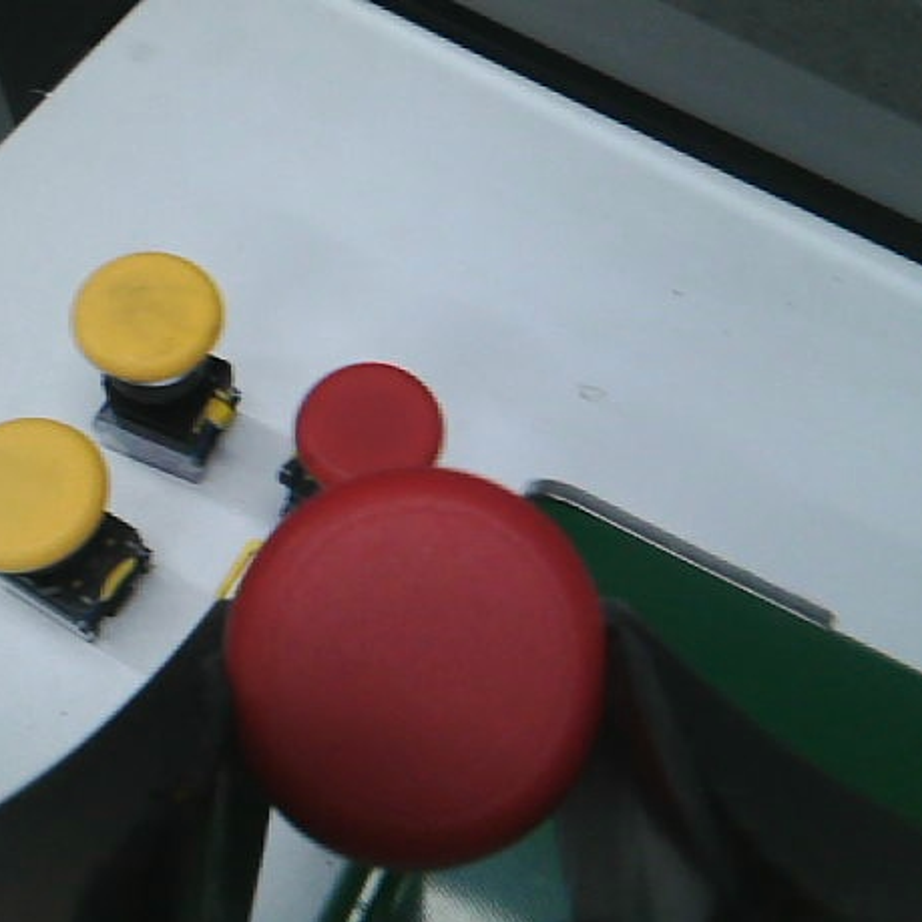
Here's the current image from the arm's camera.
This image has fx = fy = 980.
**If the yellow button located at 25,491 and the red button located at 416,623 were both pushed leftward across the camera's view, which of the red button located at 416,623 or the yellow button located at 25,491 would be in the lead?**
the yellow button

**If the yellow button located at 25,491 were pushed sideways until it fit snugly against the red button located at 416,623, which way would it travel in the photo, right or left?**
right

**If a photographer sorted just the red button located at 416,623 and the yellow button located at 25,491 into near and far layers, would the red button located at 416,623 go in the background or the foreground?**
the foreground

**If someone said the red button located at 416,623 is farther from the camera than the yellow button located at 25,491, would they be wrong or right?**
wrong

